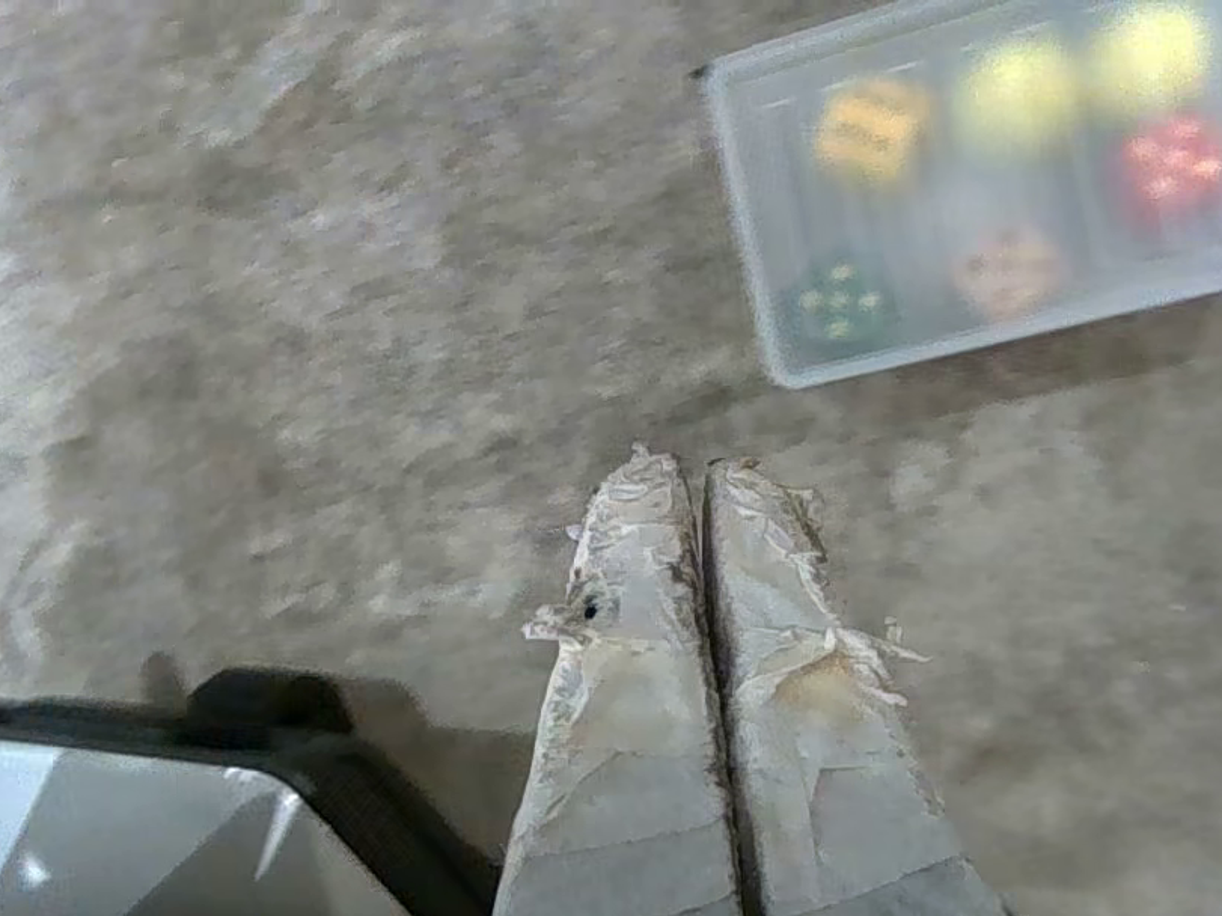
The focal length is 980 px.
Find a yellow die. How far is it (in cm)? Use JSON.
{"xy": [871, 130], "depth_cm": 53.9}
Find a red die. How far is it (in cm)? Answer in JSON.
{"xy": [1173, 152], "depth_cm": 50.5}
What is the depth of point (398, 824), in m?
0.424
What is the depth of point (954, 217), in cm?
53.1
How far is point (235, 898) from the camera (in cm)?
39.1
